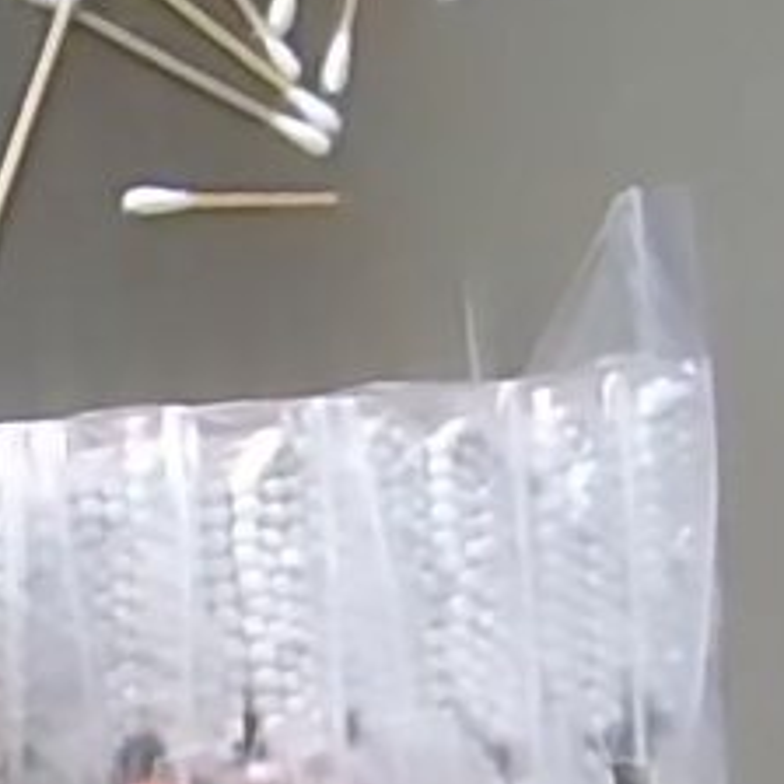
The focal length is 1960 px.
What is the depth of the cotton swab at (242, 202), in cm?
39.7
